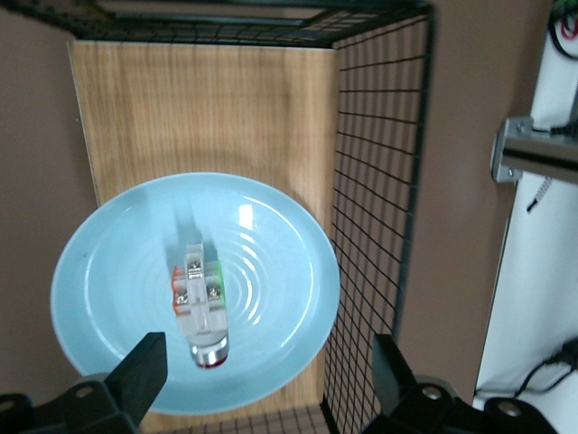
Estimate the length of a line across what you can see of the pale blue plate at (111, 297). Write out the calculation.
Actual size: about 18.2 cm
Edges: (77, 231), (318, 351)
Apparent size = sqrt((318 - 77)^2 + (351 - 231)^2) = 269 px
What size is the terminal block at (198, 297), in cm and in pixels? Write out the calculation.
Actual size: about 8.0 cm
Edges: (193, 244), (205, 367)
Apparent size = sqrt((205 - 193)^2 + (367 - 244)^2) = 124 px
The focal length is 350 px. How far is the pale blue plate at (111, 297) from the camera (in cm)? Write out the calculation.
Depth = focal length * actual size / apparent size = 350 * 18.2 / 269 = 23.7 cm
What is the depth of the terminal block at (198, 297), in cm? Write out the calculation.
Depth = focal length * actual size / apparent size = 350 * 8.0 / 124 = 22.6 cm
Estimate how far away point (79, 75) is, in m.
0.188
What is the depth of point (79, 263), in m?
0.211
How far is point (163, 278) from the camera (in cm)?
23.5
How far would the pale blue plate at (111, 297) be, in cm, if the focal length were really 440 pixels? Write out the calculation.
Depth = focal length * actual size / apparent size = 440 * 18.2 / 269 = 29.8 cm
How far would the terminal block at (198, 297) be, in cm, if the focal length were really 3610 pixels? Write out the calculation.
Depth = focal length * actual size / apparent size = 3610 * 8.0 / 124 = 232.9 cm
